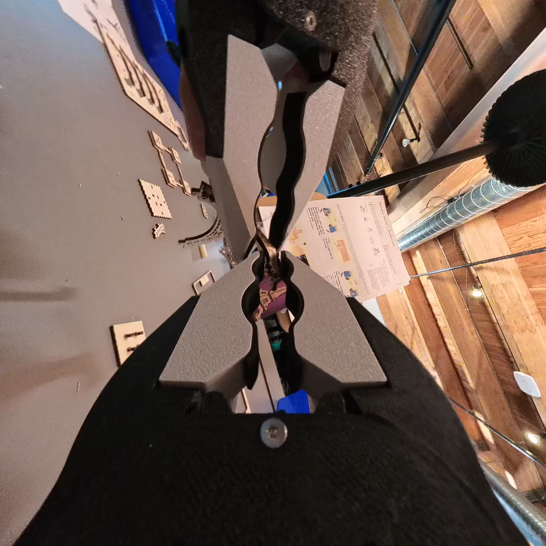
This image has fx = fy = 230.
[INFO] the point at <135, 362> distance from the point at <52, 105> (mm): 250
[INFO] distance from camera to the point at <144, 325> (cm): 21.5
